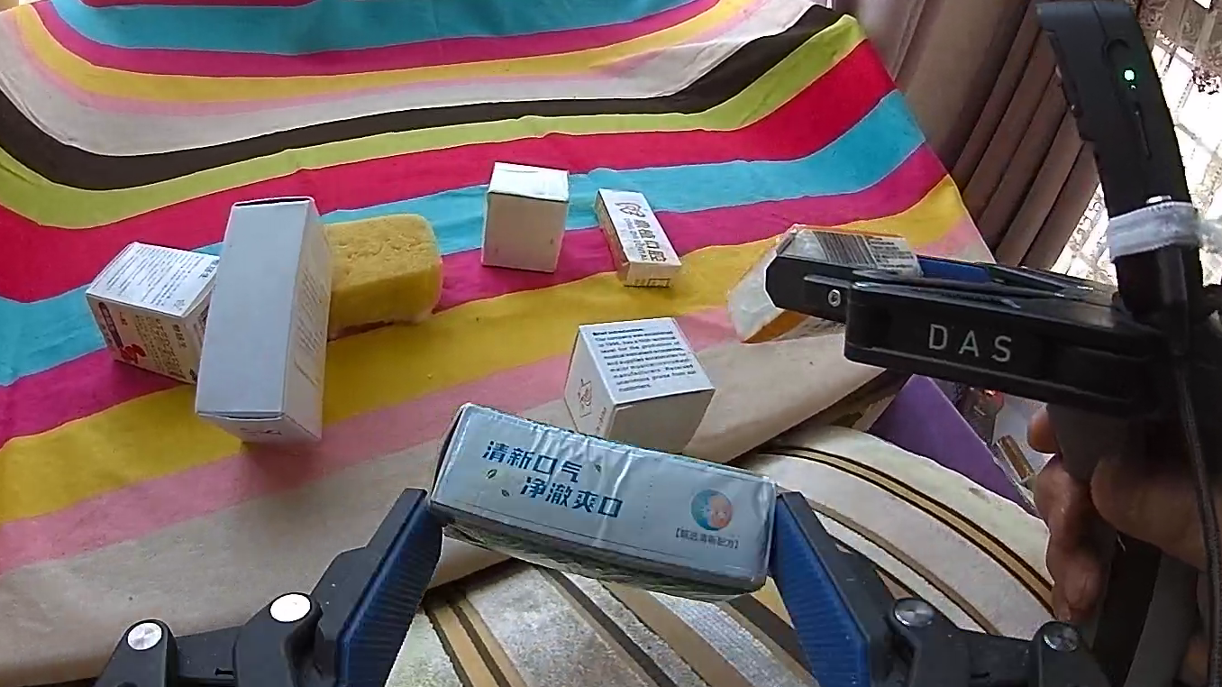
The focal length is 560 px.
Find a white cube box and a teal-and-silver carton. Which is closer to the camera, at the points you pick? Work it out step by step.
White cube box: pixel (527, 199), depth ≈ 25.8 cm
Teal-and-silver carton: pixel (537, 492), depth ≈ 10.3 cm
Depths: 10.3 < 25.8
Closer: teal-and-silver carton
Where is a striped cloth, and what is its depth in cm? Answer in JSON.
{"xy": [362, 73], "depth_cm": 47.4}
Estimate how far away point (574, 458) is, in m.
0.11
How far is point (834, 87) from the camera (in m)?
0.51
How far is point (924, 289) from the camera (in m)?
0.10
